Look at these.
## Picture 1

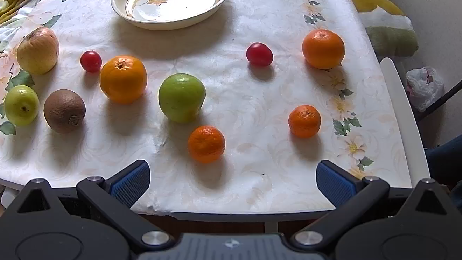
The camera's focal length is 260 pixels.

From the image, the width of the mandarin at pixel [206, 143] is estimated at 36 millimeters.
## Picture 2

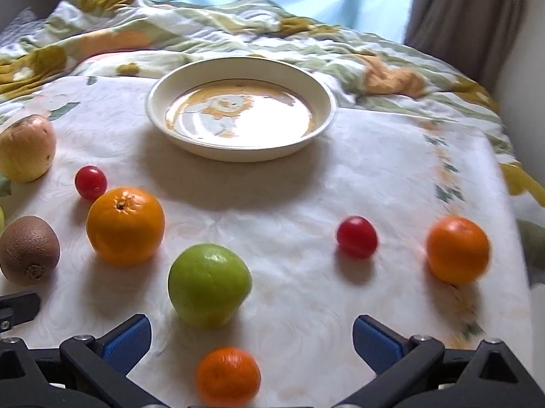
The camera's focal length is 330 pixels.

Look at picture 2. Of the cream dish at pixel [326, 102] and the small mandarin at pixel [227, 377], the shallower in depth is the small mandarin.
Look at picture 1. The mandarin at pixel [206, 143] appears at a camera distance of 242 millimeters.
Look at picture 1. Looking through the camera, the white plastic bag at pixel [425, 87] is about 659 millimeters away.
